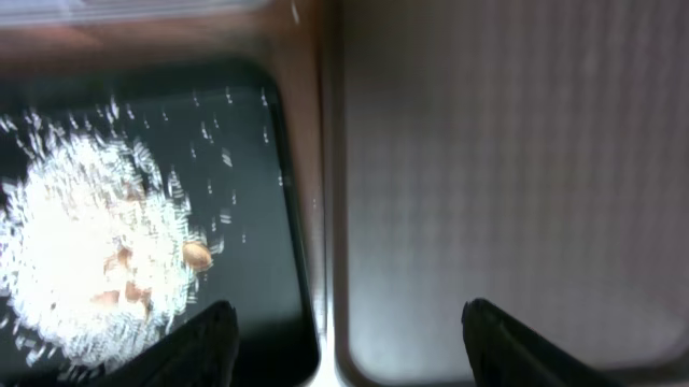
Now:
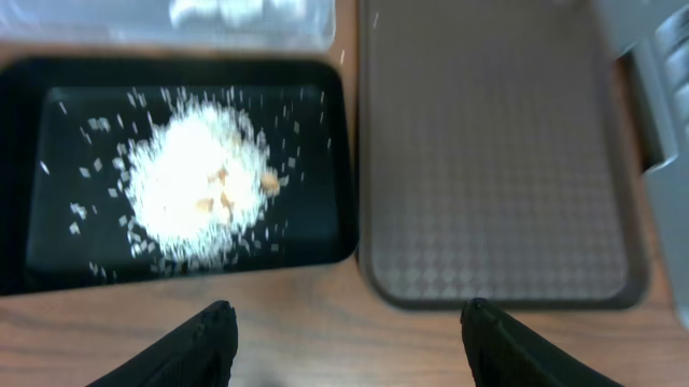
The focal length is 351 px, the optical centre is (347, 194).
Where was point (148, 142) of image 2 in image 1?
[4, 209]
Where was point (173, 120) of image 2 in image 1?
[32, 168]
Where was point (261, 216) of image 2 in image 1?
[191, 299]
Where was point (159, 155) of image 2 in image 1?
[25, 227]
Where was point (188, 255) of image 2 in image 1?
[103, 357]
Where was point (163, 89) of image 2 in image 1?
[1, 116]
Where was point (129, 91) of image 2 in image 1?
out of view
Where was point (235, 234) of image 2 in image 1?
[160, 326]
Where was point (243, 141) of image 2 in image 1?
[147, 191]
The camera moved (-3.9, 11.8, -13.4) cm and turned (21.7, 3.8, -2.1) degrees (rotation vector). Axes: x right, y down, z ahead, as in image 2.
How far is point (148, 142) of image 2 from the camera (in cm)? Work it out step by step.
Match in image 1: (4, 209)
Lens distortion: small
Without the rotation = (4, 209) rotated by (-21.7, -3.8, 2.1) degrees = (-83, 342)
Shift in x = -83 - 148 = -231 px
Pixels from centre = -83 - 347 = -430 px
Depth = (focal length * move right - pixels from centre * move ahead) / shift = (351 * (-3.9) - (-430) * (-13.4)) / (-231) = (-1368.9 - 5762) / (-231) = -7130.9 / (-231) = 30.9 cm
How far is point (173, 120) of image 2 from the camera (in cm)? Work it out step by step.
Match in image 1: (32, 168)
Lens distortion: small
Without the rotation = (32, 168) rotated by (-21.7, -3.8, 2.1) degrees = (-28, 294)
Shift in x = -28 - 173 = -201 px
Pixels from centre = -28 - 347 = -375 px
Depth = (focal length * move right - pixels from centre * move ahead) / shift = (351 * (-3.9) - (-375) * (-13.4)) / (-201) = (-1368.9 - 5025) / (-201) = -6393.9 / (-201) = 31.8 cm
